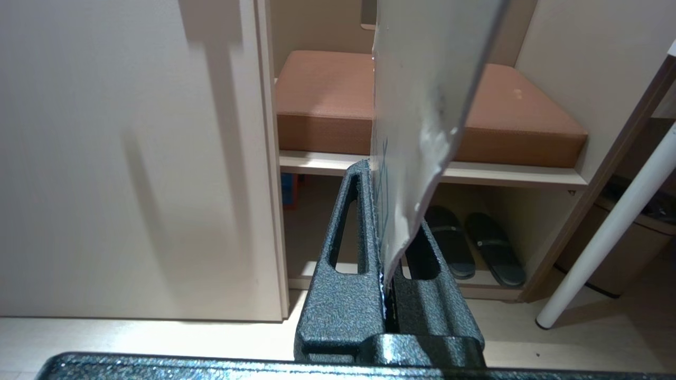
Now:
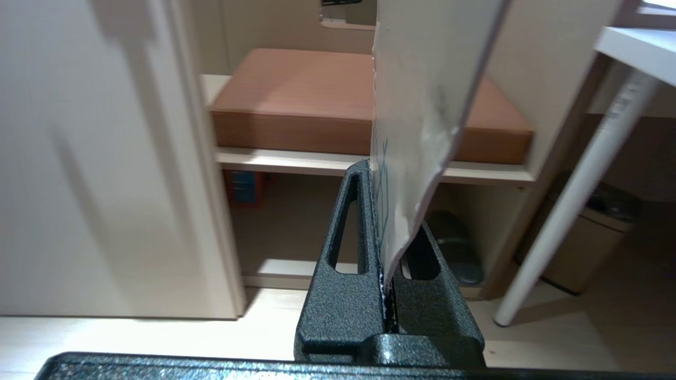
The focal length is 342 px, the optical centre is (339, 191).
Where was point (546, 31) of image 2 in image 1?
[603, 36]
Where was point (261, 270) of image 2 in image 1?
[304, 272]
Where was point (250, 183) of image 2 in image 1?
[288, 185]
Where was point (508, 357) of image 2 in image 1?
[550, 359]
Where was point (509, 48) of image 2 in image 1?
[555, 52]
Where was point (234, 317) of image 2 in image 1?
[280, 320]
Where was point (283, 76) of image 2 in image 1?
[331, 79]
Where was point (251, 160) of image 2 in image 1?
[307, 163]
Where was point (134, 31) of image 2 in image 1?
[220, 36]
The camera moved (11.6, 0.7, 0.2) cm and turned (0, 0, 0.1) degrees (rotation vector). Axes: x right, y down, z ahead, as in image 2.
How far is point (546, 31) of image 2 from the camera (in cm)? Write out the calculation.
In image 1: (603, 36)
Lens distortion: small
With the camera's turn undone = (603, 36) rotated by (0, 0, -0.1) degrees = (603, 36)
Parallax in x = 603 - 546 = 57 px
Pixels from centre = 603 - 339 = 264 px
Depth = (focal length × move right - pixels from centre × move ahead) / parallax = (342 × 11.6 - 264 × 0.2) / 57 = (3967.2 - 52.8) / 57 = 3914.4 / 57 = 68.7 cm
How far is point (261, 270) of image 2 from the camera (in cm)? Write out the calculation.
In image 1: (304, 272)
Lens distortion: small
With the camera's turn undone = (304, 272) rotated by (0, 0, -0.1) degrees = (304, 272)
Parallax in x = 304 - 261 = 43 px
Pixels from centre = 304 - 339 = -35 px
Depth = (focal length × move right - pixels from centre × move ahead) / parallax = (342 × 11.6 - (-35) × 0.2) / 43 = (3967.2 - (-7)) / 43 = 3974.2 / 43 = 92.4 cm
